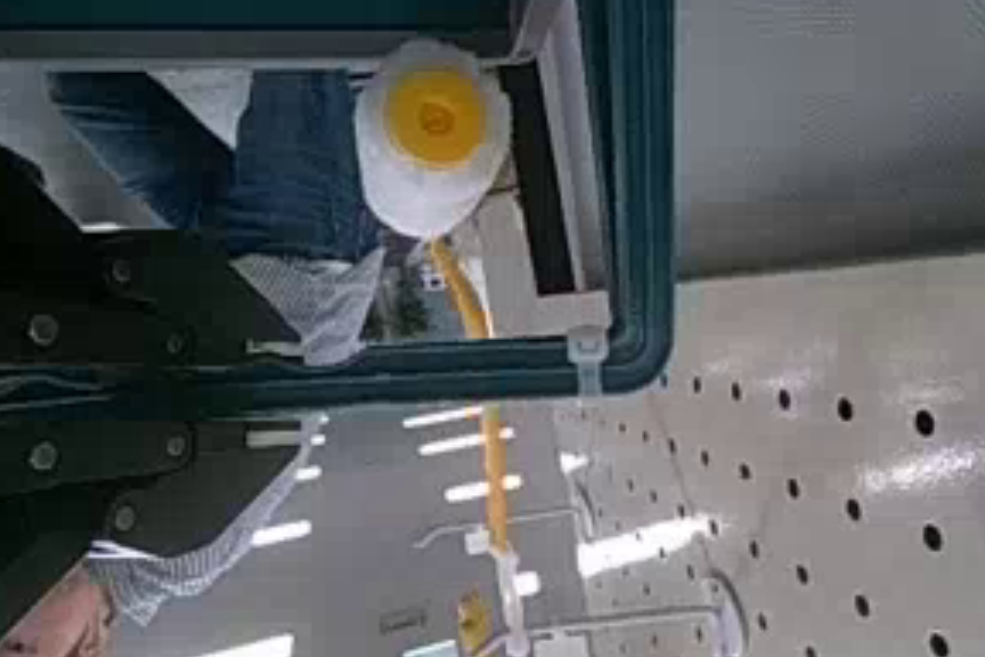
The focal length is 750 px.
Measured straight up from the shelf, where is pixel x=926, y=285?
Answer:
0.029 m
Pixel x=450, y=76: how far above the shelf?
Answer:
0.114 m
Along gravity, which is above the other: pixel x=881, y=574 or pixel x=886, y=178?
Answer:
pixel x=881, y=574
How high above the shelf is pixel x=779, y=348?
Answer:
0.030 m
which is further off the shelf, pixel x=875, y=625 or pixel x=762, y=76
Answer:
pixel x=875, y=625
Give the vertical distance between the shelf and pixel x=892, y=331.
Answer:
0.030 m
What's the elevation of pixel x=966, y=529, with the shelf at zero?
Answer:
0.030 m
